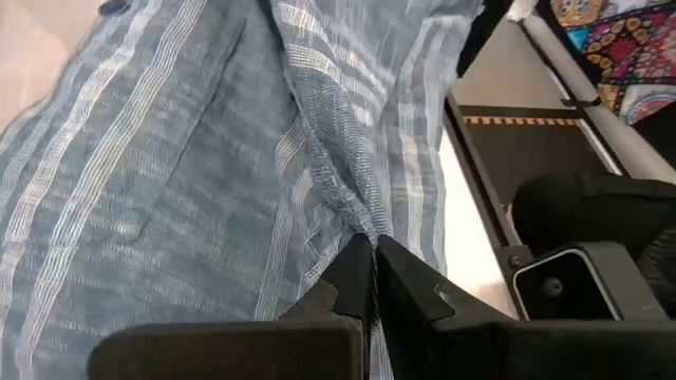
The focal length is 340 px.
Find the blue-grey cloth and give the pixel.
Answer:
[359,222]

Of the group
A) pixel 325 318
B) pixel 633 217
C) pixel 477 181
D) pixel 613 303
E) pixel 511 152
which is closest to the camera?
pixel 325 318

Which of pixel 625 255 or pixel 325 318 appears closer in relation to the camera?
pixel 325 318

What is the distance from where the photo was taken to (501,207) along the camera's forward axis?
0.696 ft

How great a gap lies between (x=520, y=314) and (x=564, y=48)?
7.687 feet

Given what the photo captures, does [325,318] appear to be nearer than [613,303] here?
Yes

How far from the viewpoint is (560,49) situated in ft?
6.529

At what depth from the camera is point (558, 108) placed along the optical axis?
1.784m

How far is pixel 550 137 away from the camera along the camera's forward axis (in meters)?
1.621

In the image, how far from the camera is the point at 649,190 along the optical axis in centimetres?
57.8

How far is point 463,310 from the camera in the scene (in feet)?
0.200

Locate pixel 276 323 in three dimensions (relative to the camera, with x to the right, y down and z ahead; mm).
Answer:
(-7, 14, 36)

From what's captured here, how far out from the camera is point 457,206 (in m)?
0.206

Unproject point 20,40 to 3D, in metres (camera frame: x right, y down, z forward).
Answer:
(-0.192, -0.092, 0.203)

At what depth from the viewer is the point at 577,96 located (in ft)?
6.117

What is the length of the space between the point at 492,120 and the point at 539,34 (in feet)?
3.227

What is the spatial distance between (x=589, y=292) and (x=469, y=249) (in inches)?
2.38

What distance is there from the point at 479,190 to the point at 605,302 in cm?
9.6
